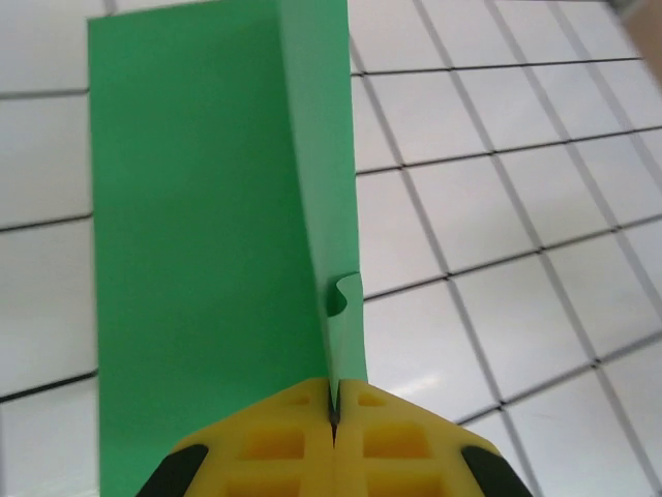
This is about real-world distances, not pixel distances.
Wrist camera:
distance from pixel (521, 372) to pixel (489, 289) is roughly 6.6 centimetres
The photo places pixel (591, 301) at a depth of 34.9 centimetres.
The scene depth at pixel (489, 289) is 32.6 centimetres.
